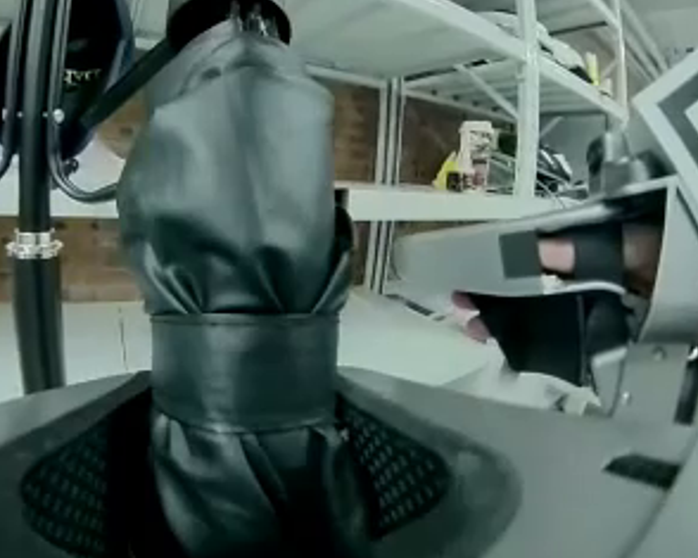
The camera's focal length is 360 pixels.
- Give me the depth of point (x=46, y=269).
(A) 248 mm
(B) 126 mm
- A
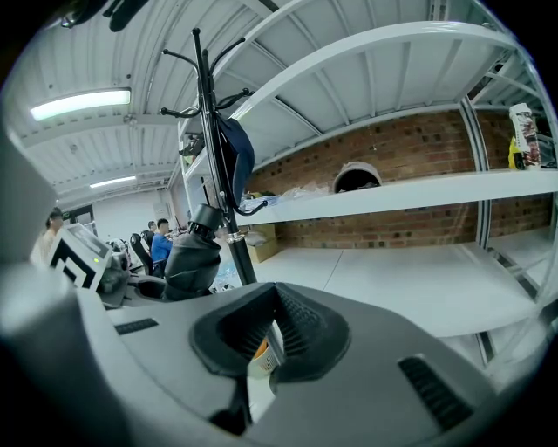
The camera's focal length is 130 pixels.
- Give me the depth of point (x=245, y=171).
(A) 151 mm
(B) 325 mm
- B
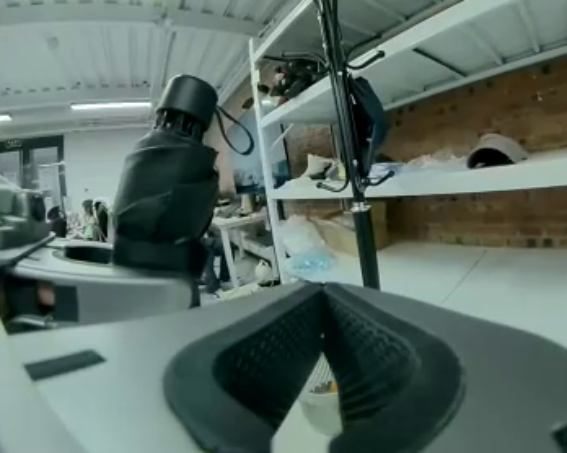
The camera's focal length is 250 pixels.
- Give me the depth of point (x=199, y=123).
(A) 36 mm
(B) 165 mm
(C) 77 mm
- B
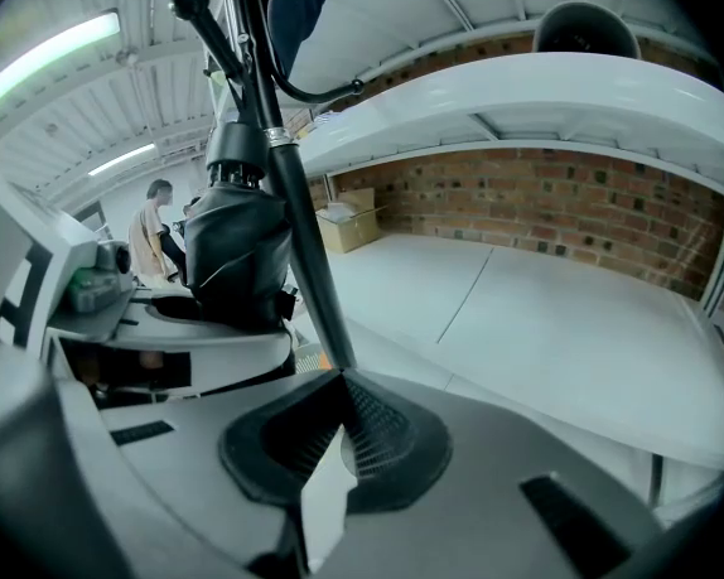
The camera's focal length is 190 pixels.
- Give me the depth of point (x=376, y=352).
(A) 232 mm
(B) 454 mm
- B
